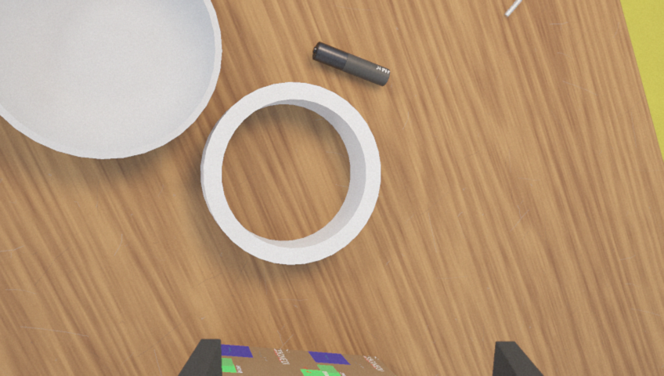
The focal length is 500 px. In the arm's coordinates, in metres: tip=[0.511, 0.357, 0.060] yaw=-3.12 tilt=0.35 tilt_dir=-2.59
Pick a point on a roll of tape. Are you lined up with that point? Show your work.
Roll of tape: pixel (358, 186)
Where the gripper would land: (272, 277)
Gap right in the image ≈ 0.045 m
Gap up in the image ≈ 0.051 m
Image right, in the arm's axes = (cos(yaw), sin(yaw)) = (cos(-3.12), sin(-3.12)) = (-1.000, -0.022)
Image up, in the arm's axes = (-sin(yaw), cos(yaw)) = (0.022, -1.000)
Move = gap right * image right + gap up * image up = 0.045 * (-1.000, -0.022) + 0.051 * (0.022, -1.000) = (-0.044, -0.052) m
Goal = tip + move = (0.511, 0.357) + (-0.044, -0.052) = (0.467, 0.305) m
Distance to move = sqrt((-0.044)^2 + (-0.052)^2) = 0.068 m
Lined up (within 0.02 m)? 0.068 >= 0.02, so no
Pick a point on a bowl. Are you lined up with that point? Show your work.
Bowl: pixel (106, 71)
Where the gripper would land: (272, 277)
Gap right in the image ≈ -0.083 m
Gap up in the image ≈ 0.107 m
Image right, in the arm's axes = (cos(yaw), sin(yaw)) = (cos(-3.12), sin(-3.12)) = (-1.000, -0.022)
Image up, in the arm's axes = (-sin(yaw), cos(yaw)) = (0.022, -1.000)
Move = gap right * image right + gap up * image up = -0.083 * (-1.000, -0.022) + 0.107 * (0.022, -1.000) = (0.085, -0.105) m
Goal = tip + move = (0.511, 0.357) + (0.085, -0.105) = (0.596, 0.252) m
Distance to move = sqrt(0.085^2 + (-0.105)^2) = 0.135 m
Lined up (within 0.02 m)? 0.135 >= 0.02, so no
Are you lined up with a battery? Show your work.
Battery: pixel (350, 63)
Where the gripper would land: (272, 277)
Gap right in the image ≈ 0.041 m
Gap up in the image ≈ 0.118 m
Image right, in the arm's axes = (cos(yaw), sin(yaw)) = (cos(-3.12), sin(-3.12)) = (-1.000, -0.022)
Image up, in the arm's axes = (-sin(yaw), cos(yaw)) = (0.022, -1.000)
Move = gap right * image right + gap up * image up = 0.041 * (-1.000, -0.022) + 0.118 * (0.022, -1.000) = (-0.038, -0.119) m
Goal = tip + move = (0.511, 0.357) + (-0.038, -0.119) = (0.473, 0.238) m
Distance to move = sqrt((-0.038)^2 + (-0.119)^2) = 0.125 m
Lined up (within 0.02 m)? 0.125 >= 0.02, so no
